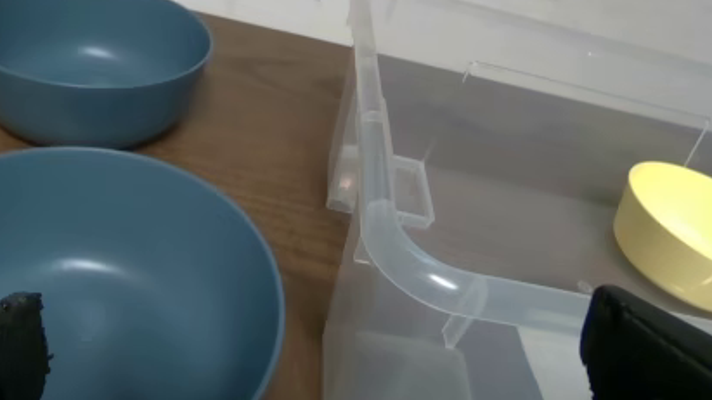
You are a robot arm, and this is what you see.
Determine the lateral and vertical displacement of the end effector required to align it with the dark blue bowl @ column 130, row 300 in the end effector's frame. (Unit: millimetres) Left 84 millimeters; down 128 millimeters.
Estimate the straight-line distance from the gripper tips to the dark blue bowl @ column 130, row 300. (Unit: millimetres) About 206 millimeters.
